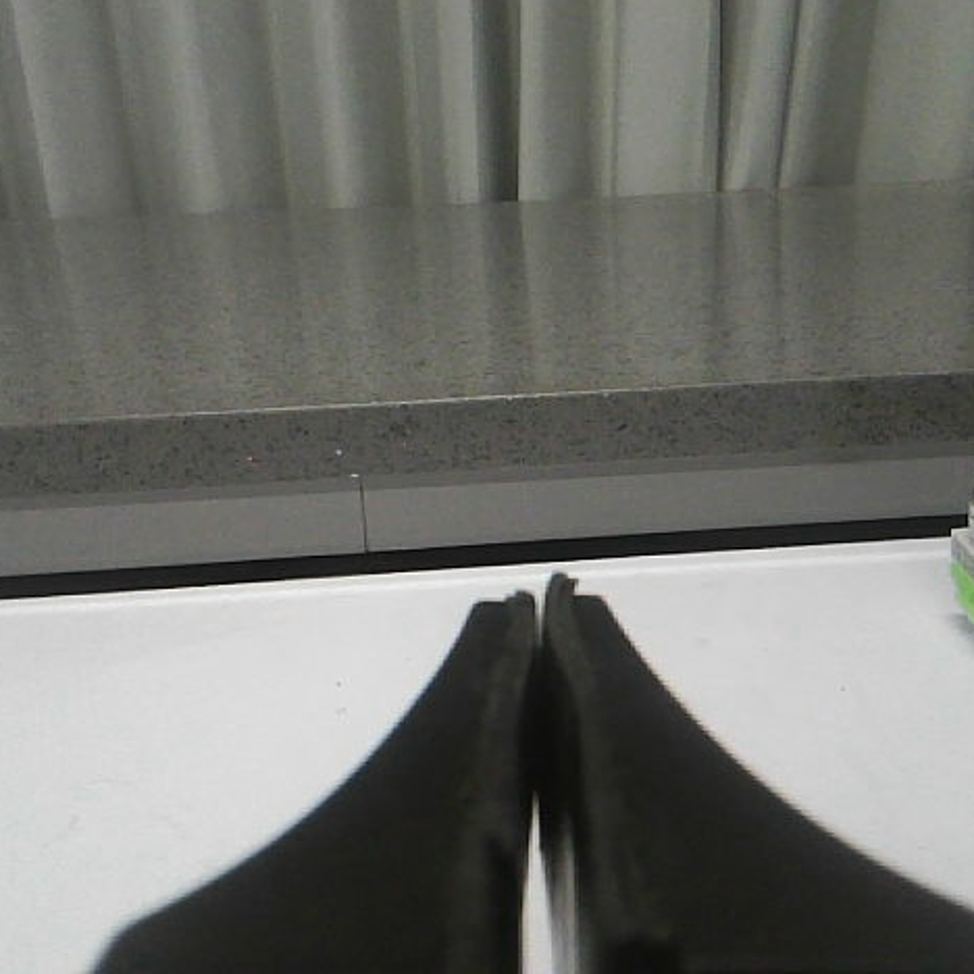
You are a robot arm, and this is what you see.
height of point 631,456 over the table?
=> 6.0 cm
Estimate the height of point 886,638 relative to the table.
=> 0.0 cm
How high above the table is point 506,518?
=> 2.2 cm
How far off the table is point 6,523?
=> 4.1 cm
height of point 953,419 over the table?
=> 7.1 cm
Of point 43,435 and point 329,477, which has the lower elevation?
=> point 329,477
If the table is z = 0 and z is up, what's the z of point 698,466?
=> 4.8 cm
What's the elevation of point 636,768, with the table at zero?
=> 21.2 cm
